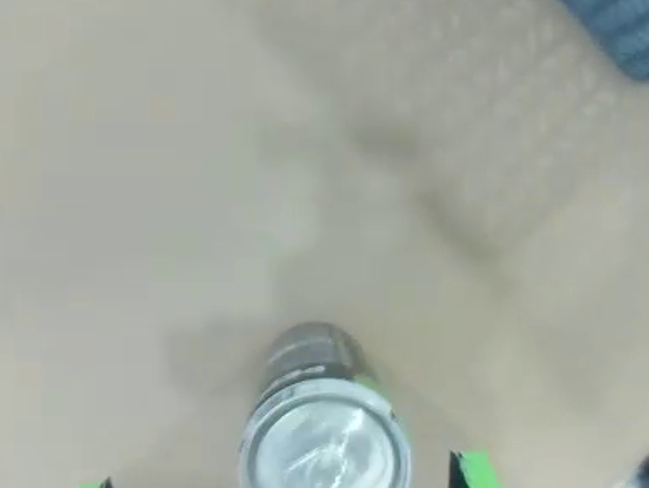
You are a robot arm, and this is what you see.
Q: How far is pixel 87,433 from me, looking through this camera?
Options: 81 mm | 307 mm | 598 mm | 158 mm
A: 307 mm
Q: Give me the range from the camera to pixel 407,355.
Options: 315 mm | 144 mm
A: 315 mm
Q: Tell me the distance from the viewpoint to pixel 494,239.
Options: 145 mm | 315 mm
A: 315 mm
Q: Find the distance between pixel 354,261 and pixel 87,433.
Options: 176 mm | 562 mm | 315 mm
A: 176 mm
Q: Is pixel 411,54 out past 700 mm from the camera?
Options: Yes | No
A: No
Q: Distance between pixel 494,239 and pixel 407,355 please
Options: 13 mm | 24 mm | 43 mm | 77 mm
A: 77 mm
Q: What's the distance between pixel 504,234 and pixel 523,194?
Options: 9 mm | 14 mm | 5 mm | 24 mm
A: 24 mm
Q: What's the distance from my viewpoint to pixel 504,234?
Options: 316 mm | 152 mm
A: 316 mm
